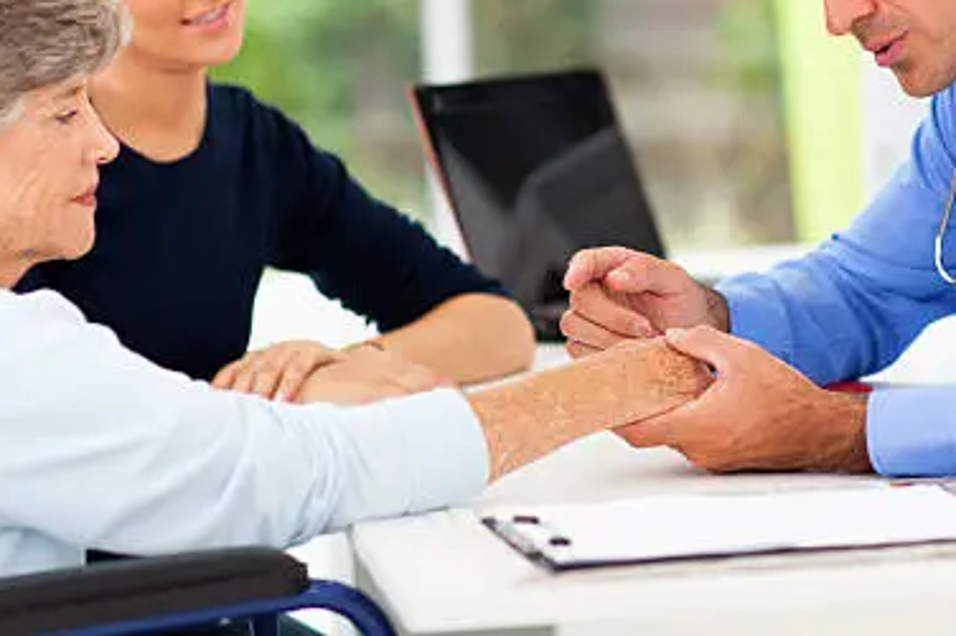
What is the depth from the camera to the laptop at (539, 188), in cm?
410.0
